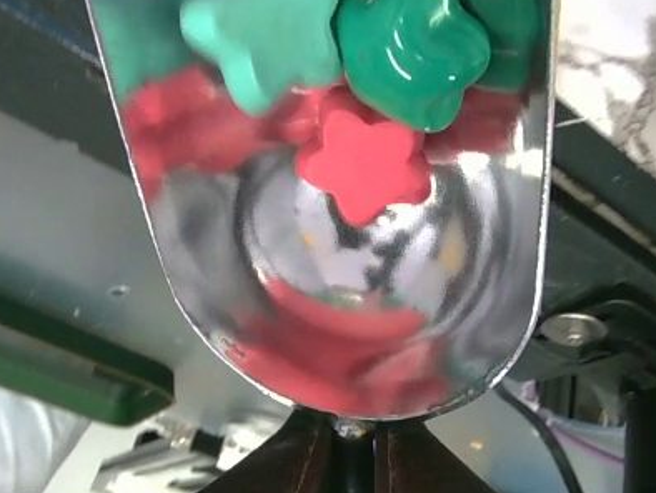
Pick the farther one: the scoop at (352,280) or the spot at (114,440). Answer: The spot at (114,440)
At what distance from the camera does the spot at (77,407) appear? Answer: Approx. 0.618 m
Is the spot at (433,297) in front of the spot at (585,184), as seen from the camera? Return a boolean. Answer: True
